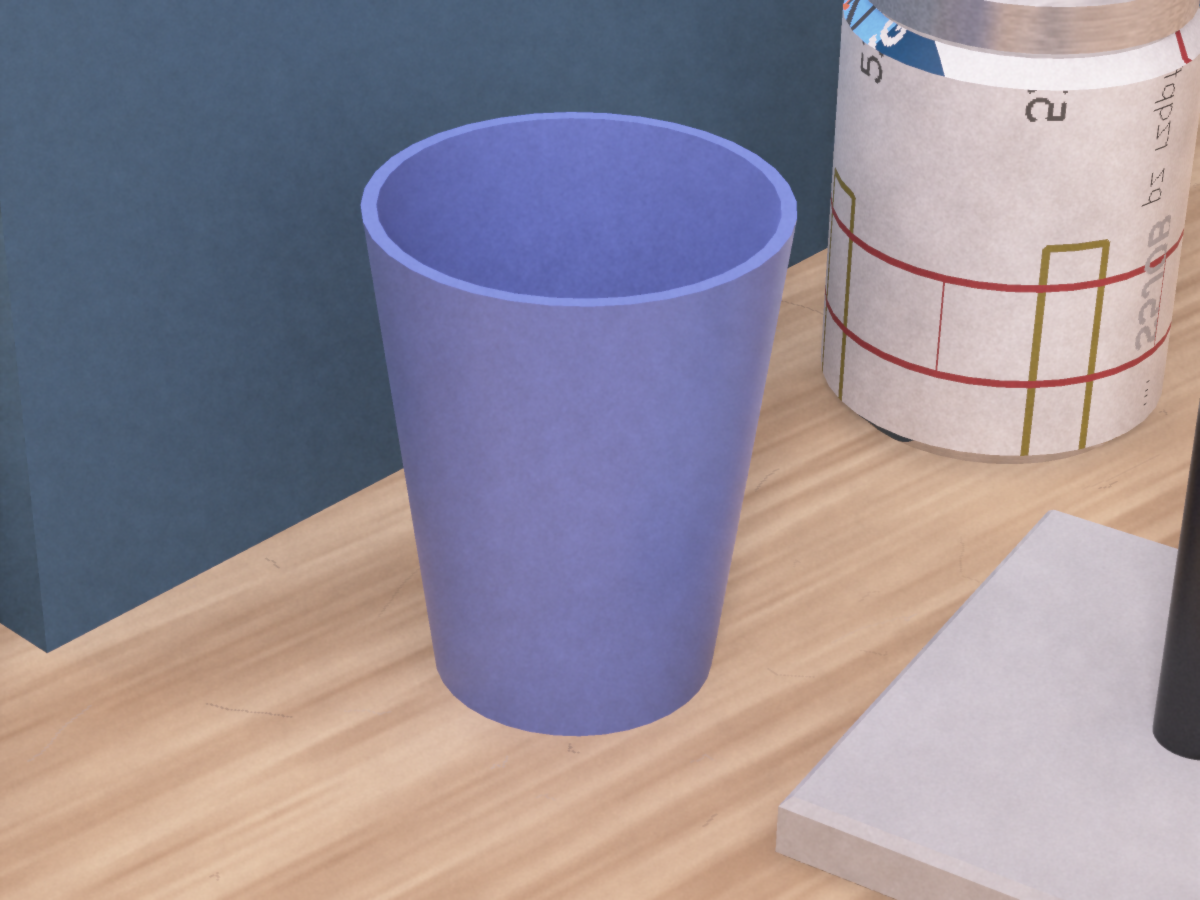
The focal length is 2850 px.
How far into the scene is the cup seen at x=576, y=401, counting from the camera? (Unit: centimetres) 53.0
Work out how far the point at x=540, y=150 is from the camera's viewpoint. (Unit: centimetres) 58.8
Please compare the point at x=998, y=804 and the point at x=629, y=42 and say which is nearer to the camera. point at x=998, y=804
